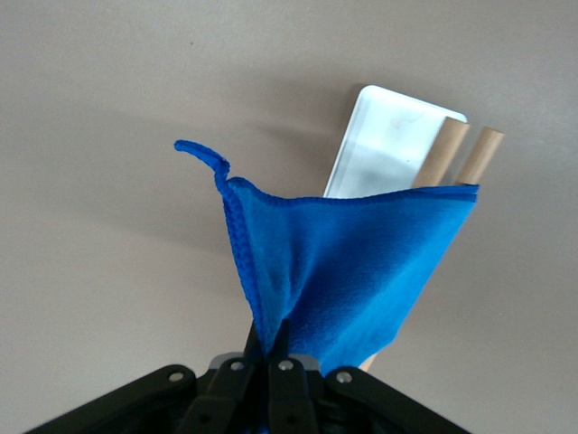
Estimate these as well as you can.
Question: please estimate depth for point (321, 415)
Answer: Roughly 10.8 cm.

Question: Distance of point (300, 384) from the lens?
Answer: Roughly 10.6 cm.

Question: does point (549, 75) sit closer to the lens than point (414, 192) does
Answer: No.

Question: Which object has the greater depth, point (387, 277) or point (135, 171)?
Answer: Point (135, 171).

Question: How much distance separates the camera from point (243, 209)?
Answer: Roughly 13.2 cm.

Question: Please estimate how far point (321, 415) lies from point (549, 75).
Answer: Roughly 37.0 cm.

